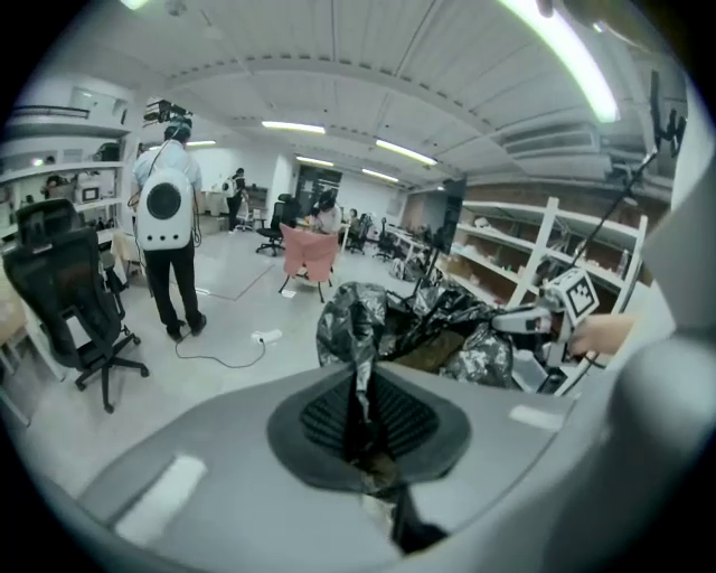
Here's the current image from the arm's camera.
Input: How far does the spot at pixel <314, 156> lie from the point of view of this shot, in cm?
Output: That's 438.0 cm.
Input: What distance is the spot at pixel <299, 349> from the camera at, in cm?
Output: It's 130.3 cm away.
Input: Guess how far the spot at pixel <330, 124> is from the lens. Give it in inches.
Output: Approximately 109.1 in.
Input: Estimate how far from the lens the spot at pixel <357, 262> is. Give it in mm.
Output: It's about 4007 mm away.
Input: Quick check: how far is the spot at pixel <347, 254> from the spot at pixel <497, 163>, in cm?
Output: Somewhere around 392.2 cm.
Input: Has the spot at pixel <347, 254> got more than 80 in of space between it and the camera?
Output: Yes
